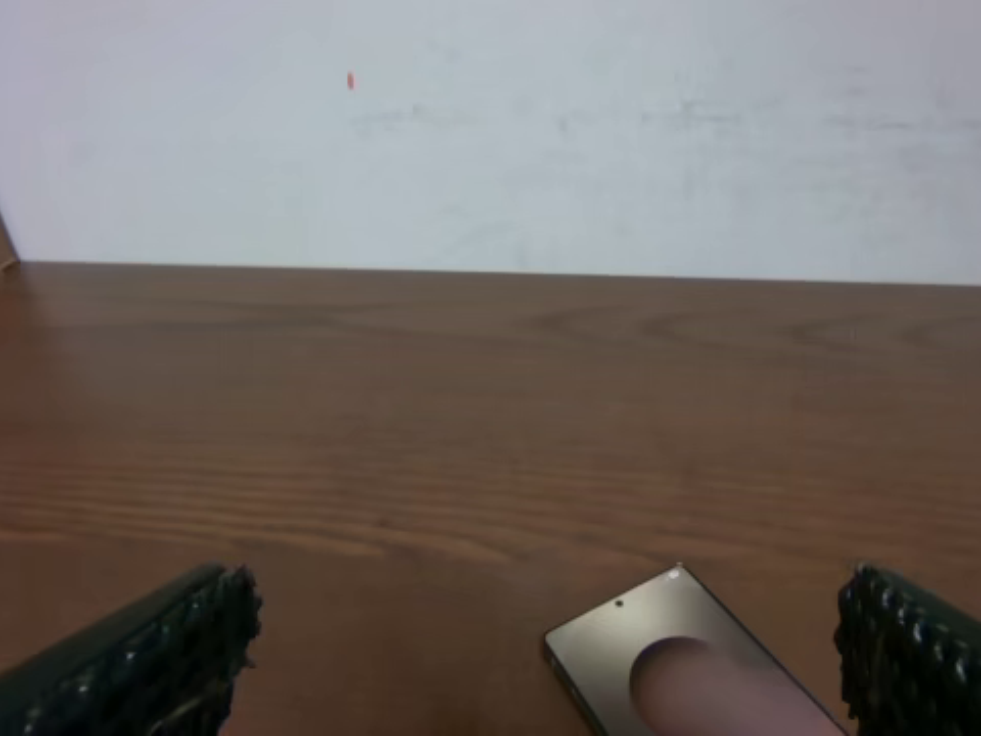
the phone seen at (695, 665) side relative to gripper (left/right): Right.
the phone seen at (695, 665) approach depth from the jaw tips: 4.4 inches.
